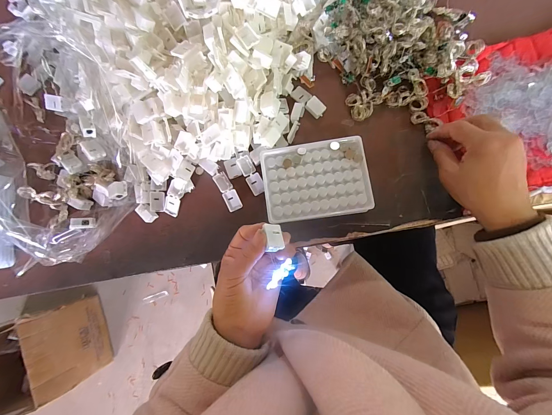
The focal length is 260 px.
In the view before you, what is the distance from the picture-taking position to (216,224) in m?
0.358

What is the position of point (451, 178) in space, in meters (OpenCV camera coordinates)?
(0.198, -0.033, 0.293)

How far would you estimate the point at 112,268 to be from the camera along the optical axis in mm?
359

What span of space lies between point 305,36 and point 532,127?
1.060ft

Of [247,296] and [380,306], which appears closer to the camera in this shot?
[247,296]

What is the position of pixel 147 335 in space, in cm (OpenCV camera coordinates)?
(-52.0, 51.7, 105.2)

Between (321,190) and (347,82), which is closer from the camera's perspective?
(321,190)

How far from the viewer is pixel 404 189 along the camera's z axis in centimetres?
34.6

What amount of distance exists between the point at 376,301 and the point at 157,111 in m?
0.406

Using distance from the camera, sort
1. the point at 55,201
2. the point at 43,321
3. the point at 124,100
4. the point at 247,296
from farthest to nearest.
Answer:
the point at 43,321, the point at 55,201, the point at 124,100, the point at 247,296

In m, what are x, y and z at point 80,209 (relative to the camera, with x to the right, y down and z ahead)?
(-0.273, 0.003, 0.362)

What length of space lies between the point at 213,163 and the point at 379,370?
29.6 centimetres

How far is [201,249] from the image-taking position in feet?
1.171

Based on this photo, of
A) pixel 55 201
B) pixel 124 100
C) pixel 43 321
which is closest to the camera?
pixel 124 100

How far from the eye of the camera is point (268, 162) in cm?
33.4

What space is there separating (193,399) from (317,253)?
0.819 metres

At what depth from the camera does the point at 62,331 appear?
2.884ft

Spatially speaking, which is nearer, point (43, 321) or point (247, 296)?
point (247, 296)

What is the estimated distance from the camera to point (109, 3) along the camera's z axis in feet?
0.982

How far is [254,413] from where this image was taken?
209 mm

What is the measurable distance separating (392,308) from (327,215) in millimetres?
185

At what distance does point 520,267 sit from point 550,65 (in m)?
0.290

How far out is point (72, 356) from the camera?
882 mm
